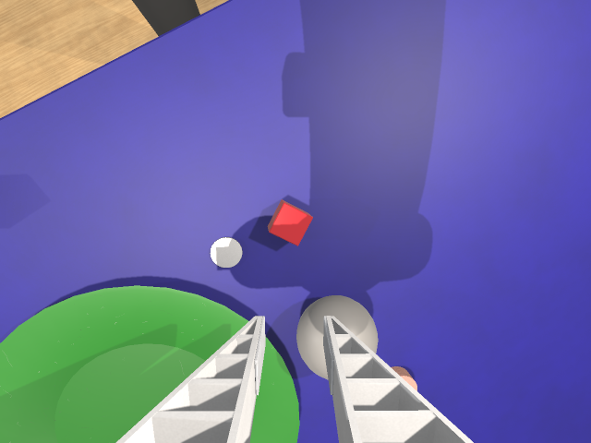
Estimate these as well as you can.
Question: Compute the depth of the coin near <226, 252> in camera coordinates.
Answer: 22.7 centimeters

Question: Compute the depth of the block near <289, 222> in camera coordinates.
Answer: 20.8 centimeters

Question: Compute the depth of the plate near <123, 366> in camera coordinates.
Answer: 23.0 centimeters

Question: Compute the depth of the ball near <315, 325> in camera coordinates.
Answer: 20.2 centimeters

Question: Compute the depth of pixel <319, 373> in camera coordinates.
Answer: 20.3 centimeters

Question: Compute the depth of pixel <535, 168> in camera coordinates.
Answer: 24.9 centimeters

